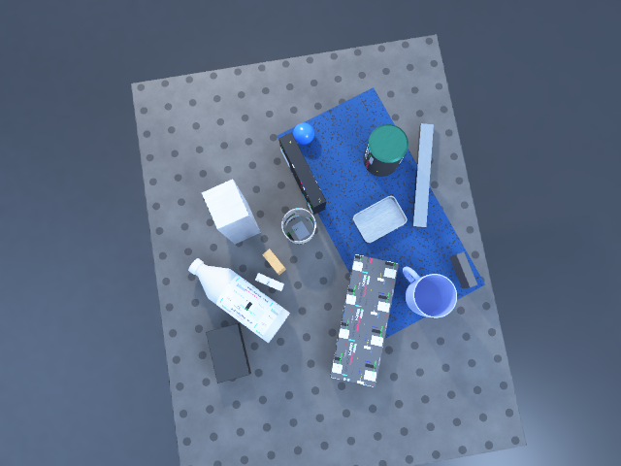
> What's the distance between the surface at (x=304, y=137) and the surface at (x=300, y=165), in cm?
8
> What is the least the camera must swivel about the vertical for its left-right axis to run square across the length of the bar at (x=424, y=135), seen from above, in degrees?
6
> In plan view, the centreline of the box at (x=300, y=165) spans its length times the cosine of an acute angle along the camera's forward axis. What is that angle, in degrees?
25
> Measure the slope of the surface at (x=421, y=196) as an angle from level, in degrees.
0
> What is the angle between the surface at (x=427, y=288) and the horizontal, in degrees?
0
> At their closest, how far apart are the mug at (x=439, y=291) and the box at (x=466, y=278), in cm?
4
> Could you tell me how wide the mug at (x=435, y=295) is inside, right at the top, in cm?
7
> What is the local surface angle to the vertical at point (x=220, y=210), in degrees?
90
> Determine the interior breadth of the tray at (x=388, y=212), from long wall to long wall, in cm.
6
